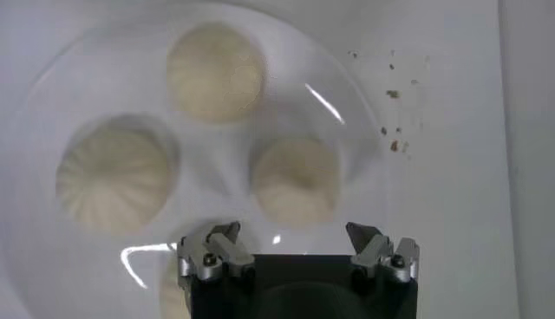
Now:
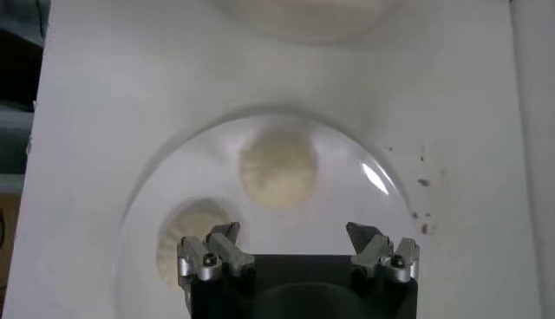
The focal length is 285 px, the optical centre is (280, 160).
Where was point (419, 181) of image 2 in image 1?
[388, 93]
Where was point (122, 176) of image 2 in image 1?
[6, 91]
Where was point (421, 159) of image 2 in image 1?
[391, 66]
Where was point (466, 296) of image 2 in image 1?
[439, 217]
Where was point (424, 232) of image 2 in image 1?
[394, 149]
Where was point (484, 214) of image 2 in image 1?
[460, 128]
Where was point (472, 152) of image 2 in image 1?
[447, 58]
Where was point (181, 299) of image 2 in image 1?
[104, 240]
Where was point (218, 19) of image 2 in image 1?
out of view
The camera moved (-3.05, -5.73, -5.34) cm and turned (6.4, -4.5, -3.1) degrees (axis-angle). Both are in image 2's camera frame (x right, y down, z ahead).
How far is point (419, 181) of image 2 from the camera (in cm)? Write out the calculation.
Same point in image 1: (388, 93)
Lens distortion: small
Without the rotation = (388, 93) rotated by (-6.4, 4.5, 3.1) degrees = (415, 131)
Disparity in y = 131 - 181 = -50 px
Pixels from centre = 131 - 160 = -29 px
Depth = (focal length * move down - pixels from centre * move ahead) / disparity = (285 * (-5.73) - (-29) * (-5.34)) / (-50) = (-1633.05 - 154.86) / (-50) = -1787.91 / (-50) = 35.8 cm
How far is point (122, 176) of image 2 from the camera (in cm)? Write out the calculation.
Same point in image 1: (6, 91)
Lens distortion: small
Without the rotation = (6, 91) rotated by (-6.4, 4.5, 3.1) degrees = (54, 115)
Disparity in x = 54 - 122 = -68 px
Pixels from centre = 54 - 280 = -226 px
Depth = (focal length * move right - pixels from centre * move ahead) / disparity = (285 * (-3.05) - (-226) * (-5.34)) / (-68) = (-869.25 - 1206.84) / (-68) = -2076.09 / (-68) = 30.5 cm
